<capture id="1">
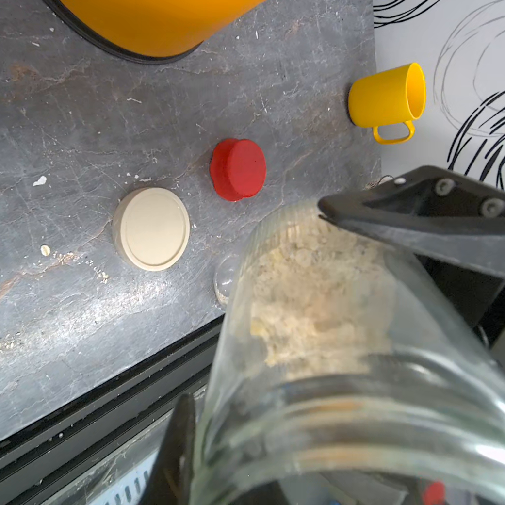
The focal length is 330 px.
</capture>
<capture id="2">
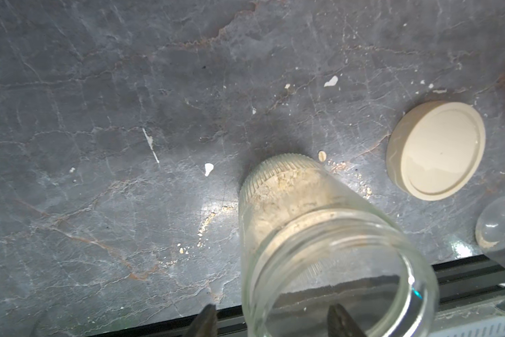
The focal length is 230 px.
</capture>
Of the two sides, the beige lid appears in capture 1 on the left.
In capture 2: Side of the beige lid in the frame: right.
